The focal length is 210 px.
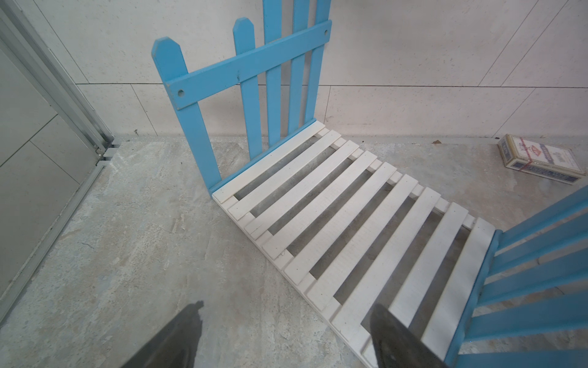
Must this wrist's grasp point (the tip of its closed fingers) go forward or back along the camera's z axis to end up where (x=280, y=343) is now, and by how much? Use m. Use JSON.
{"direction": "forward", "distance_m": 0.092}

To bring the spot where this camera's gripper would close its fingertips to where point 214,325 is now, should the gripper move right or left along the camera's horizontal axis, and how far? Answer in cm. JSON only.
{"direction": "left", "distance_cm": 6.9}

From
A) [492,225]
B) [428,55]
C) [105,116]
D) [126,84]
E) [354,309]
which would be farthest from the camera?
[105,116]

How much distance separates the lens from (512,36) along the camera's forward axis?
0.268m

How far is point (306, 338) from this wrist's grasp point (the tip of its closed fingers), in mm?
124

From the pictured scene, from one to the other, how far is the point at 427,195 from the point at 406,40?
0.630 ft

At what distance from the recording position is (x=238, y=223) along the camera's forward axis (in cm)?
24.1

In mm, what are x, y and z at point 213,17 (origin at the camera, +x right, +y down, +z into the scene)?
(-90, -199, 251)

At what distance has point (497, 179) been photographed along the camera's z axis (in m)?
0.302

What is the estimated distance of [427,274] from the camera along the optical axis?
21.1 centimetres

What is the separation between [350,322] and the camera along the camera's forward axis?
18.5cm

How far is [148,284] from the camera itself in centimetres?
21.5

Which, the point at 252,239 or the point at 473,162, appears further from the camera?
the point at 473,162

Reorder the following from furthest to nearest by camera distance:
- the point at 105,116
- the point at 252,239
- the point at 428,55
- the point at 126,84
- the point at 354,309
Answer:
1. the point at 105,116
2. the point at 126,84
3. the point at 428,55
4. the point at 252,239
5. the point at 354,309

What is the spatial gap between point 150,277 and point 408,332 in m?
0.243

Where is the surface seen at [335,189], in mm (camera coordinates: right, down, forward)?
(64, -1, 273)

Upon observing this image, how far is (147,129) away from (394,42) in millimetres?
413

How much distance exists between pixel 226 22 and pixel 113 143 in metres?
0.282

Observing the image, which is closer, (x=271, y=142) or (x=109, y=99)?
(x=271, y=142)

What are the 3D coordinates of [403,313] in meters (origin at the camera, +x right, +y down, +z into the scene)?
(0.110, 0.107, 0.192)

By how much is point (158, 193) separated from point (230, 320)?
0.614 ft

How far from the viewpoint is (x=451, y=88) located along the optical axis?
31.6cm

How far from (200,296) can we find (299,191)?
0.156 metres

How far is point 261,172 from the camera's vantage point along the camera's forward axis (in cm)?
28.5

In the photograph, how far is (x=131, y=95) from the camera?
322mm

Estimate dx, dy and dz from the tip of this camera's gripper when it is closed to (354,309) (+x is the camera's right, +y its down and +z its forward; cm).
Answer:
(6.3, 5.4, 9.6)
